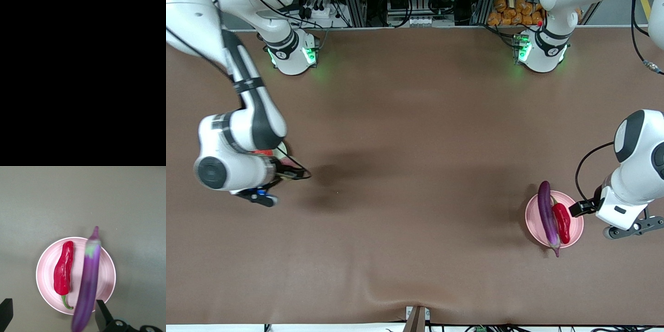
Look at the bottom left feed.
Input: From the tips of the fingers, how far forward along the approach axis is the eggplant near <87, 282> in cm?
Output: 14.8cm
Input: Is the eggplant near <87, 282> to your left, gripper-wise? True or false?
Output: false
